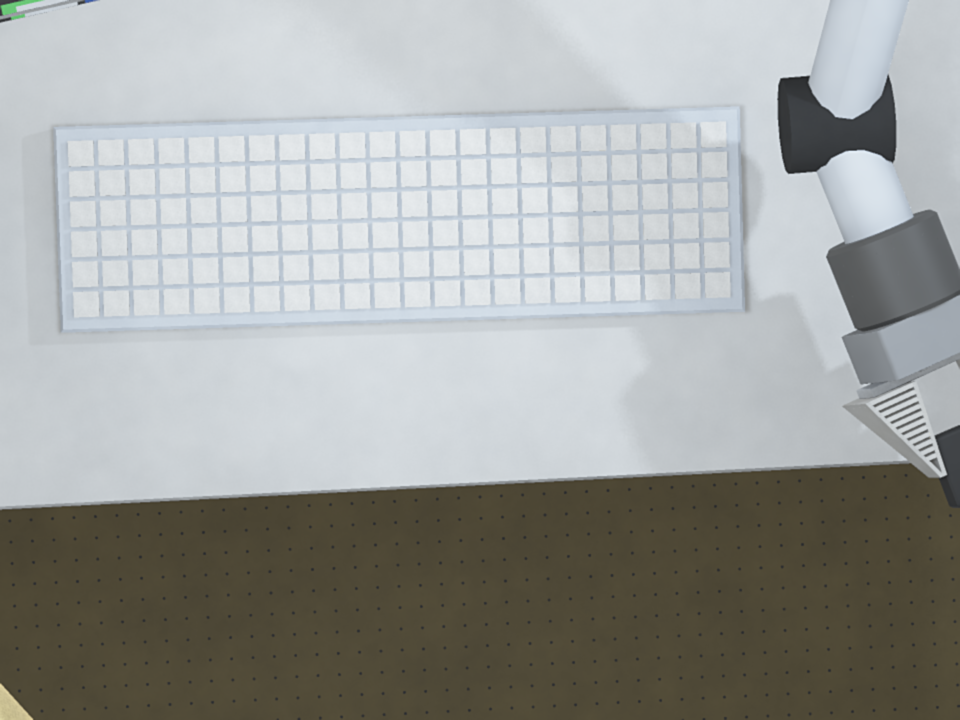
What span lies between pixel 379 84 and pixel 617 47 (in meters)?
0.153

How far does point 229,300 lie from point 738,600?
97.0cm

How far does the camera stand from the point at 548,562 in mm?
2479

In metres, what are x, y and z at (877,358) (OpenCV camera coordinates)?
(0.236, -0.001, 1.544)

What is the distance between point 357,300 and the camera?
5.391 feet

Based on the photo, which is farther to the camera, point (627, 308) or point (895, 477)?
point (895, 477)

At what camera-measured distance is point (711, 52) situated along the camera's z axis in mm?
1657

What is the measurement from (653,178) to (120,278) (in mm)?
342

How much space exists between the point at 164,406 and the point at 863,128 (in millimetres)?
476

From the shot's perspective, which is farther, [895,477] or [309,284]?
[895,477]

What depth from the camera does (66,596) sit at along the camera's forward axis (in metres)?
2.475

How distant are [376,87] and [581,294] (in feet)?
0.609

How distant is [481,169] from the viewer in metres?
1.641

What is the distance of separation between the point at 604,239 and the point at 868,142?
193mm

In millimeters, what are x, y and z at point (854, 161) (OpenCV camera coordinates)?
(222, -117, 1539)

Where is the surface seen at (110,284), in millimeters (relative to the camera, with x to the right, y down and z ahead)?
(-233, -48, 1641)

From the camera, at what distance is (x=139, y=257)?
5.392 ft

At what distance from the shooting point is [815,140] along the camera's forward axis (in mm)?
1533

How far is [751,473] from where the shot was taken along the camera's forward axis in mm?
2478

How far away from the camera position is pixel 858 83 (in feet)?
4.970
